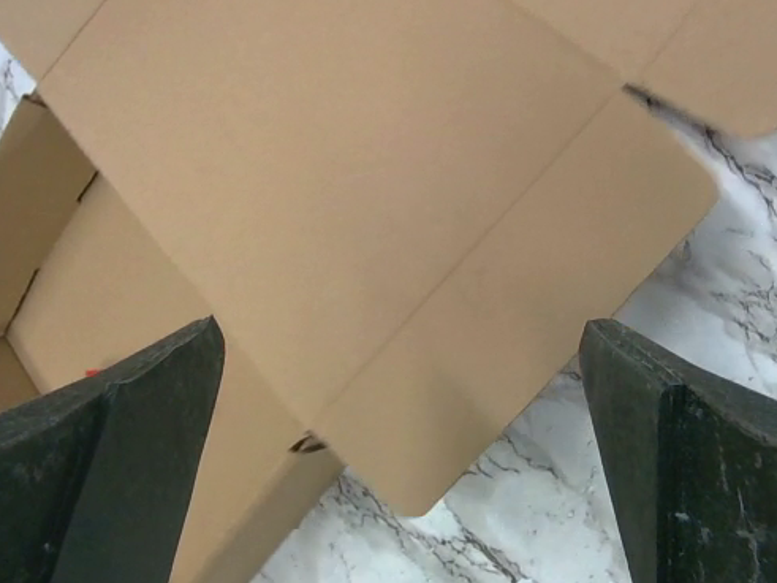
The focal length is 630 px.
(1) Quick check: is the end effector to the right of the box at column 51, row 285?
Solution: yes
(2) With the gripper held fixed, is a leftward move what the cardboard at column 360, row 108 needs to line up with it?
Solution: no
(3) Relative to where the box at column 51, row 285 is in the frame, is the cardboard at column 360, row 108 up or down?
Solution: up
(4) How does the cardboard at column 360, row 108 compare with the box at column 51, row 285 in distance from the camera? Answer farther or closer.
Solution: closer
